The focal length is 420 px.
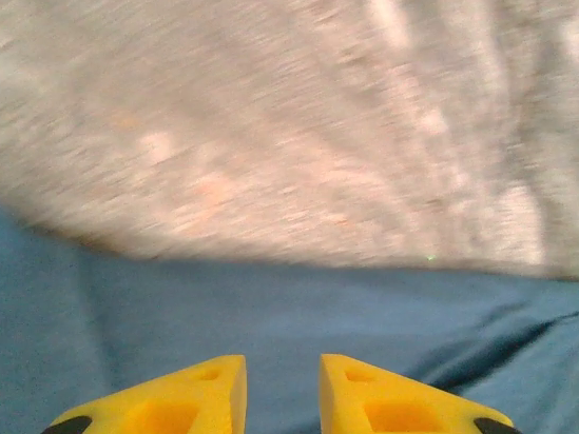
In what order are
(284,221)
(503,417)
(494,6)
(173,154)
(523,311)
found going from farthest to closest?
(523,311) → (494,6) → (284,221) → (173,154) → (503,417)

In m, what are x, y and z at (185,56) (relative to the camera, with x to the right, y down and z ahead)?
(-0.035, -0.054, 0.138)

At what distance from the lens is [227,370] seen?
7.9 centimetres

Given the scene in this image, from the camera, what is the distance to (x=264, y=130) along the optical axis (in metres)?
0.159

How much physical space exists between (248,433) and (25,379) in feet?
0.312

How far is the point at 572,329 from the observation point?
0.323 meters

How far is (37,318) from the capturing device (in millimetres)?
130

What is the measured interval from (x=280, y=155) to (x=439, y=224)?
107 mm

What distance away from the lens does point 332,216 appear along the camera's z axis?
0.607 ft

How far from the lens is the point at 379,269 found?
0.207m

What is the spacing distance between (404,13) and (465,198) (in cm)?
10.4

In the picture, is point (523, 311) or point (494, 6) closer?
point (494, 6)

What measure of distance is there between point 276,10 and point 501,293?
0.219 meters

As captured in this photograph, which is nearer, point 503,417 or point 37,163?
point 503,417

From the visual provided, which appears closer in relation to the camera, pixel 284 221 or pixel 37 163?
pixel 37 163

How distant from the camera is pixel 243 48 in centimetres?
14.8

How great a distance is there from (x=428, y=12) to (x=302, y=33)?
0.230 ft

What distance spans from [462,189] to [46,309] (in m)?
0.204

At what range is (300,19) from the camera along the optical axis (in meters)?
0.158

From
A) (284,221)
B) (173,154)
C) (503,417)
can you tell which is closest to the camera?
(503,417)

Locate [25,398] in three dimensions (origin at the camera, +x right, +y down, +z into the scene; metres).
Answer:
(-0.087, 0.060, 0.132)

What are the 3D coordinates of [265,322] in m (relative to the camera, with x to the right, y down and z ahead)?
(-0.011, 0.045, 0.177)

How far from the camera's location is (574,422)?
0.368 metres
